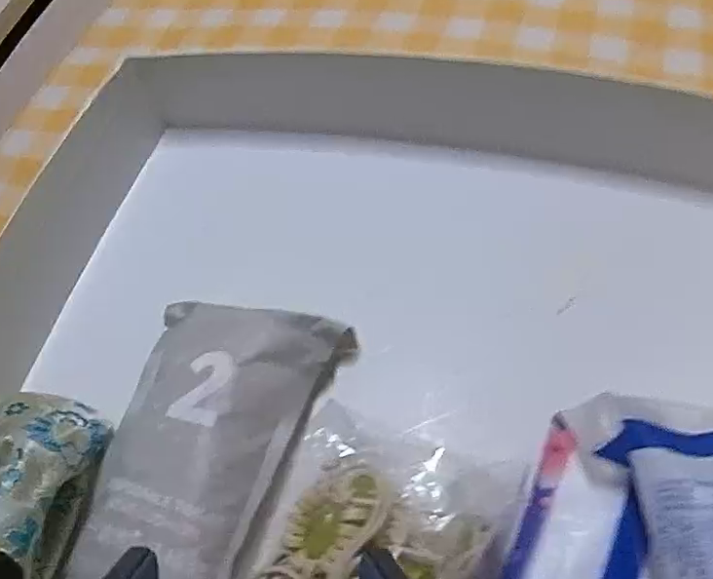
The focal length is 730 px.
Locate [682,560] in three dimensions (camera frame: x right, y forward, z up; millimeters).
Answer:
(80, 152, -61)

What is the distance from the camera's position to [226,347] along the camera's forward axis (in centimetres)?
25.5

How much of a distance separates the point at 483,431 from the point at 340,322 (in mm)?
64

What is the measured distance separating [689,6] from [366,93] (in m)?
0.20

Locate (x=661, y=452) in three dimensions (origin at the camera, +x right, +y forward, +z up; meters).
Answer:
(0.080, 0.172, -0.039)

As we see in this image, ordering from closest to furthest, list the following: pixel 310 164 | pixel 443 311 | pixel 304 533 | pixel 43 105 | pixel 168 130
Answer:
pixel 304 533 < pixel 443 311 < pixel 310 164 < pixel 168 130 < pixel 43 105

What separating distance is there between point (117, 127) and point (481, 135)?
17.3 cm

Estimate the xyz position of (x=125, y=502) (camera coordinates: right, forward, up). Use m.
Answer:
(-0.078, 0.230, -0.072)

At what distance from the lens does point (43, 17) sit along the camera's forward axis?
19.43 inches

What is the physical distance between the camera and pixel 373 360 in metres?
0.27

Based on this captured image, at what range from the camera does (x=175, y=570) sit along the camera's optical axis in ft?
0.70

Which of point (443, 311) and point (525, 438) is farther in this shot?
point (443, 311)

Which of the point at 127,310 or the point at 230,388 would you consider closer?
the point at 230,388

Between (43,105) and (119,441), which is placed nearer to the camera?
(119,441)

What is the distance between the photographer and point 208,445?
234mm

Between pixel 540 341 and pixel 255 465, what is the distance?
0.365 ft

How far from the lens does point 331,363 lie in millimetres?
262

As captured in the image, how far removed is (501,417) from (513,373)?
0.02 m

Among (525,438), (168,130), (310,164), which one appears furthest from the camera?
(168,130)

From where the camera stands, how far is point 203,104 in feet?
1.14

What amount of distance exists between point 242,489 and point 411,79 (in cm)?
17.8

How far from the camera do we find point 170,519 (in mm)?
222

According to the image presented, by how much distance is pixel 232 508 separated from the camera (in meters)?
0.23
